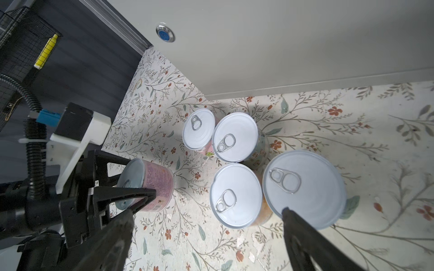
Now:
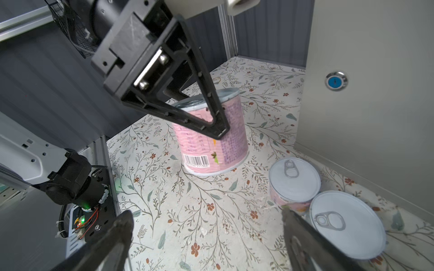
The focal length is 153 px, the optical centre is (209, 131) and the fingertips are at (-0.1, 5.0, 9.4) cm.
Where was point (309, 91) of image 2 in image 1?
[165, 52]
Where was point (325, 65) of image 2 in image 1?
[148, 26]
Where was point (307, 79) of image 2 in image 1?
[154, 43]
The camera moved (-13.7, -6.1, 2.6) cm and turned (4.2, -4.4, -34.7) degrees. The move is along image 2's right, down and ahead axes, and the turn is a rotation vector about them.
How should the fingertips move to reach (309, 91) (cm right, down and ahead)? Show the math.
Match in image 1: (165, 52)
Lens distortion: small
Without the rotation = (165, 52) rotated by (-4.2, 4.4, 34.7) degrees = (225, 59)
Shift in x = 225 - 309 = -84 px
Pixels from centre = 225 - 209 = 16 px
Depth = (focal length × move right - pixels from centre × move ahead) / shift = (153 × (-13.7) - 16 × 2.6) / (-84) = (-2096.1 - 41.6) / (-84) = -2137.7 / (-84) = 25.4 cm
Right of the camera ≈ 16.7 cm
Down from the camera ≈ -6.3 cm
From the fingertips = (right, down, depth) - fingertips = (16.7, -6.3, 25.4) - (-0.1, 5.0, 9.4) = (16.8, -11.3, 16.0) cm
Between the fingers? no
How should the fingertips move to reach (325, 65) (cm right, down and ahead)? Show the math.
Match in image 1: (148, 26)
Lens distortion: small
Without the rotation = (148, 26) rotated by (-4.2, 4.4, 34.7) degrees = (226, 31)
Shift in x = 226 - 325 = -99 px
Pixels from centre = 226 - 209 = 17 px
Depth = (focal length × move right - pixels from centre × move ahead) / shift = (153 × (-13.7) - 17 × 2.6) / (-99) = (-2096.1 - 44.2) / (-99) = -2140.3 / (-99) = 21.6 cm
Right of the camera ≈ 16.5 cm
Down from the camera ≈ -8.8 cm
From the fingertips = (right, down, depth) - fingertips = (16.5, -8.8, 21.6) - (-0.1, 5.0, 9.4) = (16.6, -13.8, 12.2) cm
Between the fingers? no
